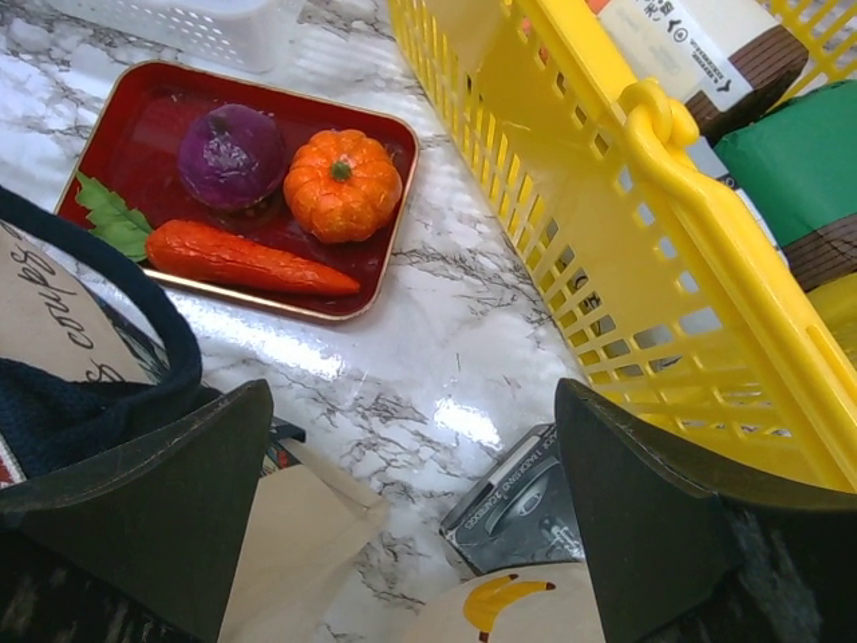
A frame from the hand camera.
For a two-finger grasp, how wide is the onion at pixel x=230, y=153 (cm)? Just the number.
7.6
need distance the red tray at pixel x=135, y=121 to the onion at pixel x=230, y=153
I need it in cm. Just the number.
12.8
